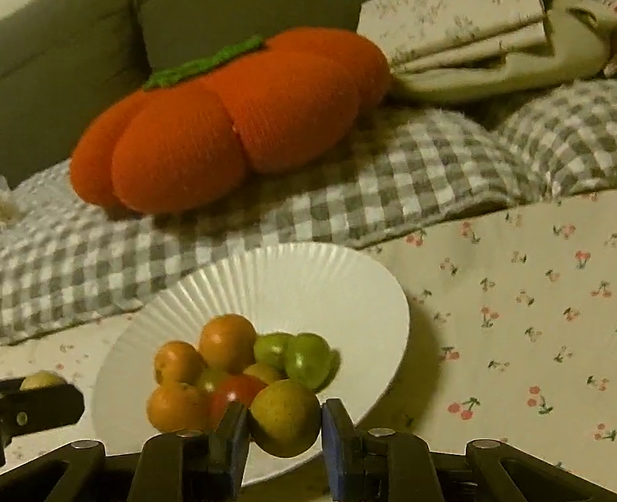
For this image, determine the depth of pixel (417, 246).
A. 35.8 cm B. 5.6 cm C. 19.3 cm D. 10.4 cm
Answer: A
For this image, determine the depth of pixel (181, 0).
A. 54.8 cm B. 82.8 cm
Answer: B
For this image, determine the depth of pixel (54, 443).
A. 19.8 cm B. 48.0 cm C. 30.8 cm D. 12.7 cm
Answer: C
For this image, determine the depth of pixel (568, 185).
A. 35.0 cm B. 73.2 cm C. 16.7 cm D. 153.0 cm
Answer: A
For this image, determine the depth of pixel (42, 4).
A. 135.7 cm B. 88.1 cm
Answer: B
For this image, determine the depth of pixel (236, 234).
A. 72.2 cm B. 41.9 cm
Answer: B
